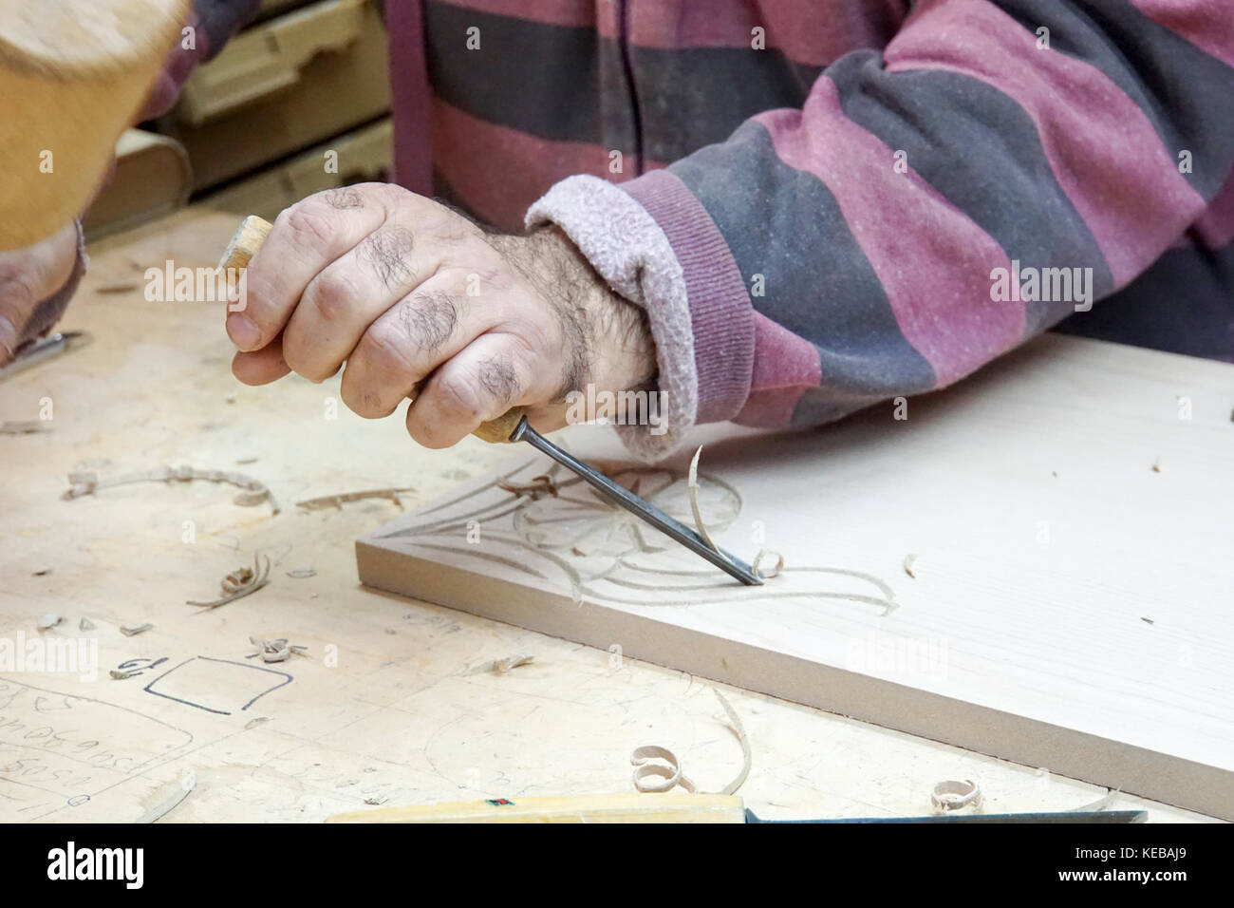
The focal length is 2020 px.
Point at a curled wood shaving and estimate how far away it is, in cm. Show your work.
Location: (169, 476)
Edges: (70, 479), (272, 496)
Apparent size = sqrt((272 - 70)^2 + (496 - 479)^2) = 203 px
True size: about 7.8 cm
Distance = focal length * true size / apparent size = 2020 * 7.8 / 203 = 77.6 cm
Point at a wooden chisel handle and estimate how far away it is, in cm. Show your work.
Location: (251, 247)
Edges: (233, 237), (510, 435)
Apparent size = sqrt((510 - 233)^2 + (435 - 237)^2) = 340 px
True size: about 11.0 cm
Distance = focal length * true size / apparent size = 2020 * 11.0 / 340 = 65.4 cm
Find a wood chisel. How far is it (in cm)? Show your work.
Location: (671, 813)
Edges: (326, 820), (1140, 813)
Apparent size = sqrt((1140 - 326)^2 + (820 - 813)^2) = 814 px
True size: about 22.6 cm
Distance = focal length * true size / apparent size = 2020 * 22.6 / 814 = 56.1 cm
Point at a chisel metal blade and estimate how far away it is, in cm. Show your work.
Location: (641, 508)
Edges: (514, 428), (761, 584)
Apparent size = sqrt((761 - 514)^2 + (584 - 428)^2) = 292 px
True size: about 10.0 cm
Distance = focal length * true size / apparent size = 2020 * 10.0 / 292 = 69.2 cm
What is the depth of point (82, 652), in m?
0.67
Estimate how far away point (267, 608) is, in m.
0.69
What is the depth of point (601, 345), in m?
0.70
